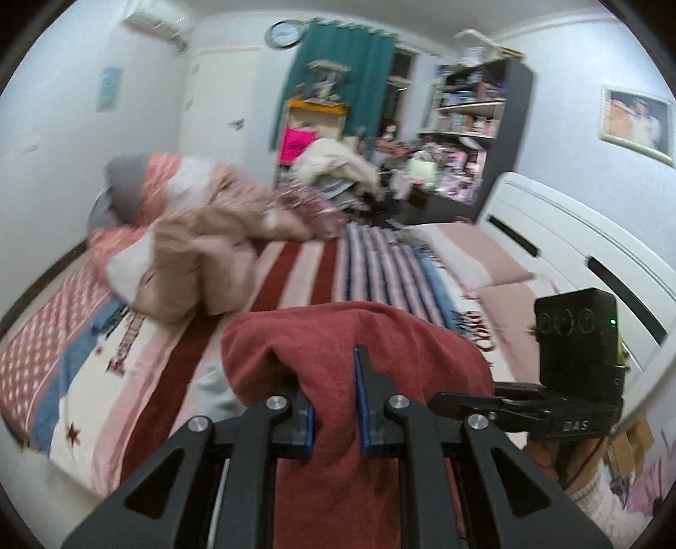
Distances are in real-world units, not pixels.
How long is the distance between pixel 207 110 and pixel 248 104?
56.9 cm

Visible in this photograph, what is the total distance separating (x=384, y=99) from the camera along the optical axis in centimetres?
248.1

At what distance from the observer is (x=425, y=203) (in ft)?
5.390

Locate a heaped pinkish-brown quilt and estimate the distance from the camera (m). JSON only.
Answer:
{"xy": [203, 245], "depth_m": 0.454}

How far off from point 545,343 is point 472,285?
1021 millimetres

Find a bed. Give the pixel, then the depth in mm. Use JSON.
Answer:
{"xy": [296, 270], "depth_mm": 923}

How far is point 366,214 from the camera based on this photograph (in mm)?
2107

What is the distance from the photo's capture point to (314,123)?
8.194 feet

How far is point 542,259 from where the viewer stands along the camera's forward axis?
102.7 centimetres

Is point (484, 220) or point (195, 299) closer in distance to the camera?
point (195, 299)

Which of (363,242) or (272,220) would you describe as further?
(363,242)

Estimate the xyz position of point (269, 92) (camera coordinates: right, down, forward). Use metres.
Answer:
(-0.815, -2.312, 2.378)

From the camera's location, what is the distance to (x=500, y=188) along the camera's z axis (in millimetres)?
1440

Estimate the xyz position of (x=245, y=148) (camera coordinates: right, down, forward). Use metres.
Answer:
(-1.135, -1.689, 2.717)

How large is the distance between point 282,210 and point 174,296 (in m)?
0.719

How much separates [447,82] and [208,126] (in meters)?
2.918

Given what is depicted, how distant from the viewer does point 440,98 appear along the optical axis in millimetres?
2221

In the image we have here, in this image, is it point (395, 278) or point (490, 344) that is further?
point (395, 278)

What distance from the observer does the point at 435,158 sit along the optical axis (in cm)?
218.0
